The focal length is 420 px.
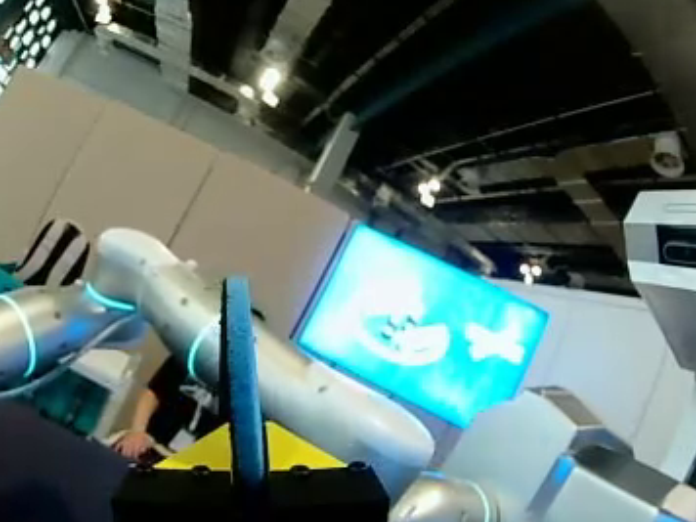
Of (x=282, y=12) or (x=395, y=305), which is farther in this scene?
(x=282, y=12)

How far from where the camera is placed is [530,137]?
5.64m

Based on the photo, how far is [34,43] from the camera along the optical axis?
17.880ft

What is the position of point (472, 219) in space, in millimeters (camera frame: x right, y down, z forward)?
(2388, -765, 7626)

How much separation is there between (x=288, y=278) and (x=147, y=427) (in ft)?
3.42

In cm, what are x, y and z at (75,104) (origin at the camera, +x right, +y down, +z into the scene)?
(-157.8, -96.8, 195.0)

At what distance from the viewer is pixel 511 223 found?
24.243 feet

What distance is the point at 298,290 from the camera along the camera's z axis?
2.15m

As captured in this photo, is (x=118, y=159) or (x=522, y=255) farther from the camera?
(x=522, y=255)

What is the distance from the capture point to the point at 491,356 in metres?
1.78

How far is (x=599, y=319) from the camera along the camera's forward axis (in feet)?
8.42

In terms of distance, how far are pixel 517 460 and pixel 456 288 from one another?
4.714 ft

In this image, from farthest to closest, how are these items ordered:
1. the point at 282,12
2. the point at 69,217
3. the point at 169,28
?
1. the point at 169,28
2. the point at 282,12
3. the point at 69,217

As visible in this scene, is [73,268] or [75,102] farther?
[75,102]

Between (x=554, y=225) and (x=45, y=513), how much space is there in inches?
303.94

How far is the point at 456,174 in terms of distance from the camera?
721.6cm

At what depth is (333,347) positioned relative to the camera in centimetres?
192.7

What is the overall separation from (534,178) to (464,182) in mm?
1389

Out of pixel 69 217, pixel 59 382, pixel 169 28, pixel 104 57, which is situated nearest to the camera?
pixel 59 382

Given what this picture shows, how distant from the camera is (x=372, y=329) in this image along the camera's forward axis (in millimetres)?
1907

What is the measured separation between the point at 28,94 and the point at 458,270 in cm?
270.6

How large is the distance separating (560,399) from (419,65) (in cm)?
575.9

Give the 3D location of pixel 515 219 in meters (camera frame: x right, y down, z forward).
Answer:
(3.216, -0.763, 7.413)
